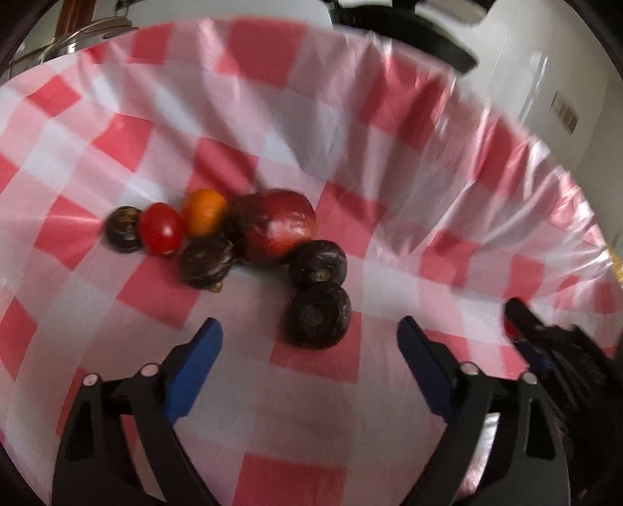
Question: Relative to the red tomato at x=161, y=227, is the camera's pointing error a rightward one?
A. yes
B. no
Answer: A. yes

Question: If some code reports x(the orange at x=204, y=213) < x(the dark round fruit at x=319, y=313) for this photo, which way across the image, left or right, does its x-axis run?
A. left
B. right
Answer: B. right

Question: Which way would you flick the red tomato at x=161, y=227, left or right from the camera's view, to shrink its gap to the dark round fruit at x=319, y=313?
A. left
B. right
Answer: B. right

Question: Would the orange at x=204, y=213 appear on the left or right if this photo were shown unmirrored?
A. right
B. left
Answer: B. left

